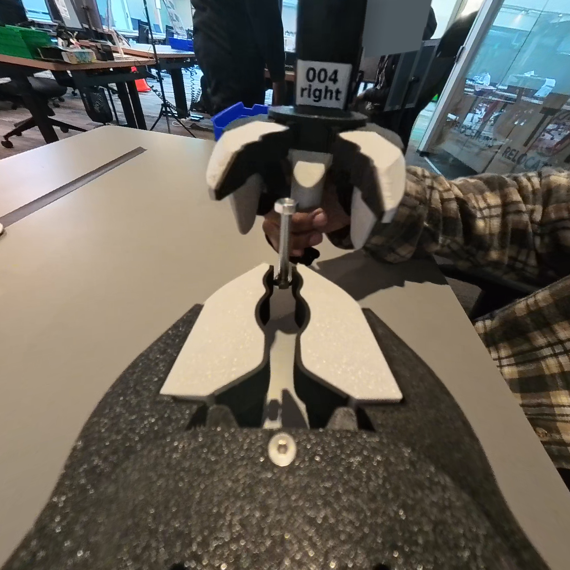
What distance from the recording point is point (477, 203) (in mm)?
299

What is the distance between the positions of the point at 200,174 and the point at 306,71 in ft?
1.220

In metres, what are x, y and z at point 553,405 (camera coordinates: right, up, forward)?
(0.274, -0.123, 0.244)

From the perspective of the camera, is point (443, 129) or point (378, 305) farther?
point (443, 129)

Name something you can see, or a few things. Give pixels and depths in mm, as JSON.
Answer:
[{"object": "plaid sleeve", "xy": [462, 215], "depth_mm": 305}, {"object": "grey table", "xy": [108, 246], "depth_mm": 298}]

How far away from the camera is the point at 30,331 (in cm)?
20.8

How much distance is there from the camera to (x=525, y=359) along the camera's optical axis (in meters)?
0.287

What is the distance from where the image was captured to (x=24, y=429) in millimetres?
159

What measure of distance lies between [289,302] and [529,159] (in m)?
3.046

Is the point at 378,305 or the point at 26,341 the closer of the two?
the point at 26,341

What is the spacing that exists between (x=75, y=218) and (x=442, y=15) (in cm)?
567.8

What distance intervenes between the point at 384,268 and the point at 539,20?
3.980 metres

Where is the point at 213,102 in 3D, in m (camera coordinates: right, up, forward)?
(-0.377, 0.954, 1.251)

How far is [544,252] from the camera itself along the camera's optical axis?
29.7 cm

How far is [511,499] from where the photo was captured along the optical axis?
16.1 cm

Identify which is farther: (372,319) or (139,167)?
(139,167)

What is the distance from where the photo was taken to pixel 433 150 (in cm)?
363.0

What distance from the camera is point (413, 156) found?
357.6 centimetres
